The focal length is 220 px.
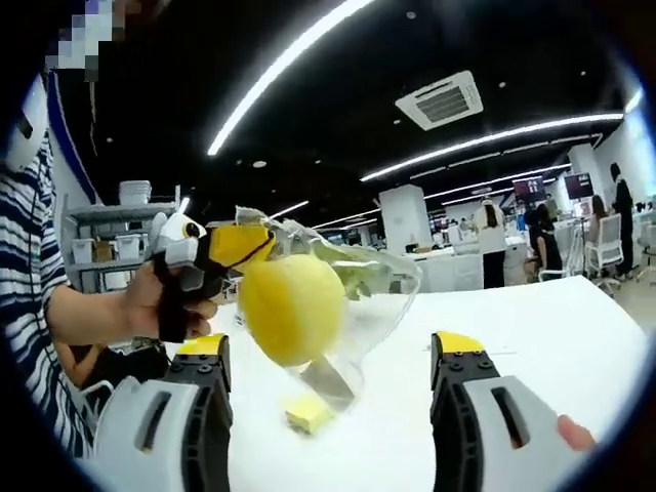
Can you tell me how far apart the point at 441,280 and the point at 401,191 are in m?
4.383

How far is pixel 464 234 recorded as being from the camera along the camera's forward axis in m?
4.239

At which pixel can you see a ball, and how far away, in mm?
[291, 308], 116 mm

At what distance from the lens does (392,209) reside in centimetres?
524.1

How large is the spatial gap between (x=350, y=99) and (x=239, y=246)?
2537mm

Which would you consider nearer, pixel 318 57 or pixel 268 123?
pixel 318 57

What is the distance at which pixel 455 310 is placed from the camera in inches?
28.37

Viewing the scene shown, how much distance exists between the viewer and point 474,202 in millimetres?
4486

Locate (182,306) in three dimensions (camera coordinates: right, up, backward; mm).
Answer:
(-154, -68, -180)

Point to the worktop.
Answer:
[554, 318]

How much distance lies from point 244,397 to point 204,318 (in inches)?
14.04

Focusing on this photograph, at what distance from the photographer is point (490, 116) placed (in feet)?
6.833

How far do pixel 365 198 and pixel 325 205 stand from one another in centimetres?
102.6

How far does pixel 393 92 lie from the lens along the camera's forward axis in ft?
6.290

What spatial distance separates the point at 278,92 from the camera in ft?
6.082

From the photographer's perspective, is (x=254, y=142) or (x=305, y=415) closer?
(x=305, y=415)

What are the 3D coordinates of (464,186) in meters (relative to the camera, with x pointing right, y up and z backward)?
(3.461, 1.446, -4.652)

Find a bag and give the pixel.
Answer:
(355, 308)

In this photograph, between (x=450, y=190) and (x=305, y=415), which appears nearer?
(x=305, y=415)

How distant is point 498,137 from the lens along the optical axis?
2.592 m
